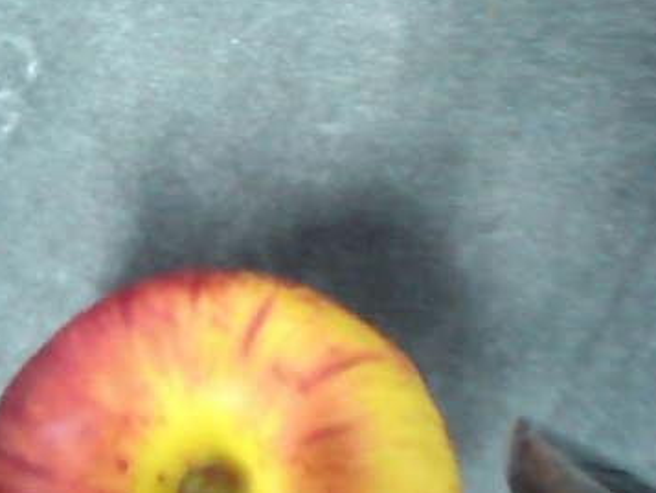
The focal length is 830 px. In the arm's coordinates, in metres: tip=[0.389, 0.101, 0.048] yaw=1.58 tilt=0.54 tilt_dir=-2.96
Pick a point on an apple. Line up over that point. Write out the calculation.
Apple: at (215, 475)
Spot straight below the gripper: (227, 440)
Gap right in the picture ≈ 0.001 m
Gap up in the picture ≈ -0.004 m
Picture right, in the arm's axes = (cos(yaw), sin(yaw)) = (cos(1.58), sin(1.58)) = (-0.009, 1.000)
Picture up, in the arm's axes = (-sin(yaw), cos(yaw)) = (-1.000, -0.009)
Move = gap right × picture right + gap up × picture up = 0.001 × (-0.009, 1.000) + (-0.004) × (-1.000, -0.009) = (0.004, 0.001) m
New position = tip + move = (0.389, 0.101) + (0.004, 0.001) = (0.393, 0.102) m
Distance to move = √(0.004² + 0.001²) = 0.004 m
Lined up before moving (within 0.02 m)? 0.004 < 0.02, so yes
